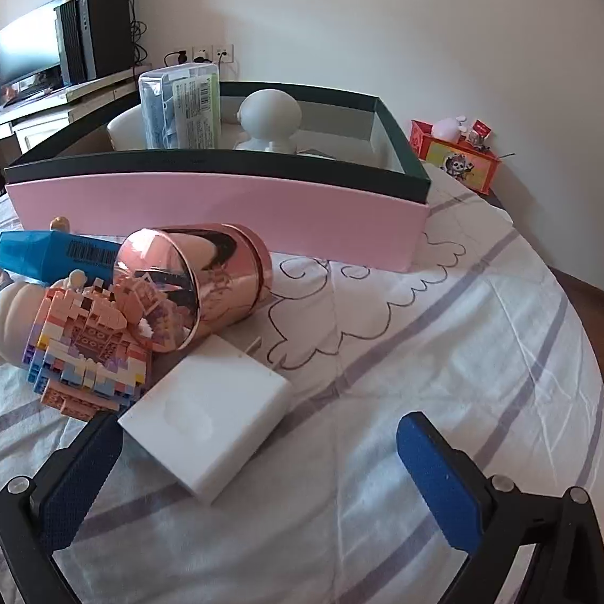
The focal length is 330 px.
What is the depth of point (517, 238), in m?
0.206
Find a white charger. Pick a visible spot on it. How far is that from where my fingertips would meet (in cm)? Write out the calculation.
Where the fingertips would meet: pixel (260, 413), depth ≈ 12.9 cm
White charger: pixel (214, 408), depth ≈ 10.1 cm
Ahead = object depth - fingertip depth = 10.1 - 12.9 = -2.8 cm
Right of the fingertips ≈ -1.5 cm
Down from the fingertips ≈ -0.9 cm
Distance = √(ahead² + right² + down²) = √((-2.8)² + (-1.5)² + (-0.9)²) = 3.3 cm
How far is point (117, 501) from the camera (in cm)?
9.5
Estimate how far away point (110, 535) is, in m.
0.086
